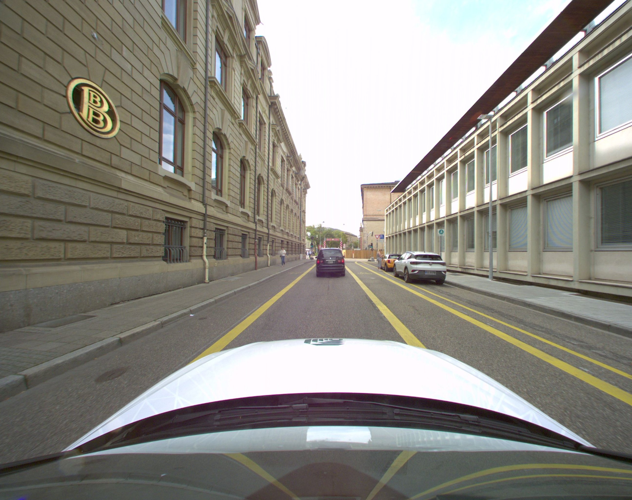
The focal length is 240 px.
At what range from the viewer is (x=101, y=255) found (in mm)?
5792

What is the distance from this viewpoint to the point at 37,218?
4535 millimetres

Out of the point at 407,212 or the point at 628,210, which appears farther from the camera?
the point at 407,212

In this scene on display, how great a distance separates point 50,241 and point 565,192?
15.6 m

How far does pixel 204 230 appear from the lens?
10.5 metres

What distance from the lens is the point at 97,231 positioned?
18.6ft

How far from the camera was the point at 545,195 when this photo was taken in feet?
32.6

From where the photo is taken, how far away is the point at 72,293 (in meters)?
5.08

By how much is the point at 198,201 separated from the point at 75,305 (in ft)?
19.6

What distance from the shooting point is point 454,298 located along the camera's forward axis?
26.4ft

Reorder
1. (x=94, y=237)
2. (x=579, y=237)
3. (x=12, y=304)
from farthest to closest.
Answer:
(x=579, y=237) > (x=94, y=237) > (x=12, y=304)

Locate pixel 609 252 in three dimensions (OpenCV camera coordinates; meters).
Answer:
(9.30, 0.12, 7.62)

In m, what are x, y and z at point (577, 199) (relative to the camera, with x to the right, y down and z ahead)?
(9.10, -1.71, 8.36)

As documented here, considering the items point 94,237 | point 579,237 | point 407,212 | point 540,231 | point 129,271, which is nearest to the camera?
point 94,237

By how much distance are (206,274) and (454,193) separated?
57.7 feet

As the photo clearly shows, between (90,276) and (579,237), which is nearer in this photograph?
(90,276)

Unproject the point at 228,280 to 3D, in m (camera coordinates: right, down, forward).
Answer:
(-4.44, 1.54, 11.43)

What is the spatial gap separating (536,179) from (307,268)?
16.6 m

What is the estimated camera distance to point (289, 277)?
14.2 m

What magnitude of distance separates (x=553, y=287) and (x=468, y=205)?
25.1 feet

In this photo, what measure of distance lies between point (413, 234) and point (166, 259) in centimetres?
2345

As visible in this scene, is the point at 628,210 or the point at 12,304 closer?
the point at 12,304

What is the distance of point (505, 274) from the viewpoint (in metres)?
11.8
